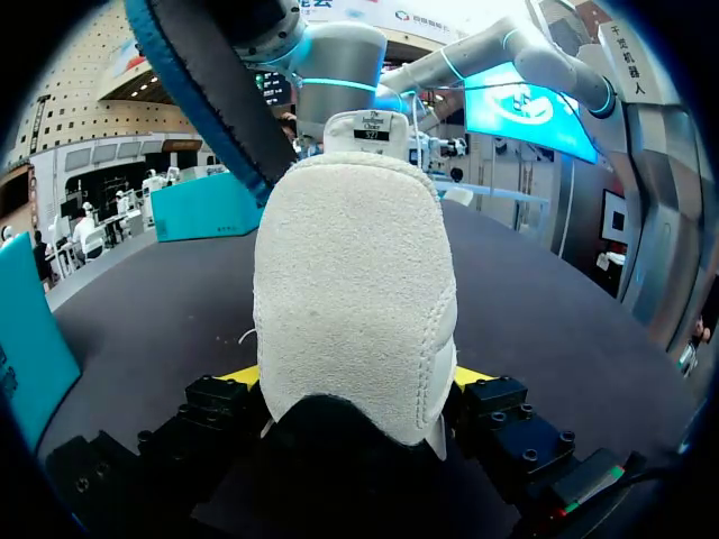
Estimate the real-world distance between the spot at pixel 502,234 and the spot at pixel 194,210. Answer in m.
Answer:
0.71 m.
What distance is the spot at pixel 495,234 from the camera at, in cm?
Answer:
47 cm.
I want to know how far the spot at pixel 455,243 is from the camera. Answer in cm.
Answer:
40 cm.
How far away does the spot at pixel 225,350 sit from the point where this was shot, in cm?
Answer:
16 cm.
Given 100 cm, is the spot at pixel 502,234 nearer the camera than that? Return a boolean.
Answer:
True
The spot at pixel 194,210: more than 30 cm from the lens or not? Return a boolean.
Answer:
True
